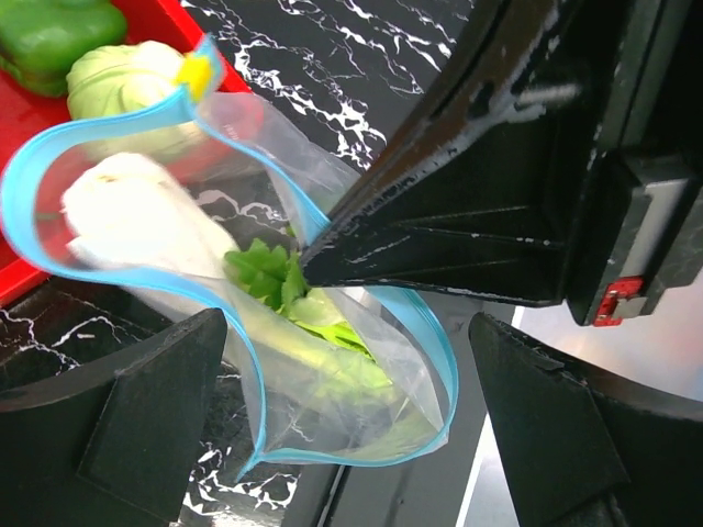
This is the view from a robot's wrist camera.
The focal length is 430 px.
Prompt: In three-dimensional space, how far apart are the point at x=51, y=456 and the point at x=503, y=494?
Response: Approx. 45.3cm

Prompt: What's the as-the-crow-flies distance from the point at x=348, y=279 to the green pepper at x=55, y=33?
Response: Approx. 29.3cm

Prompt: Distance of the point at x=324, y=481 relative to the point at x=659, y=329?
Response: Approx. 47.5cm

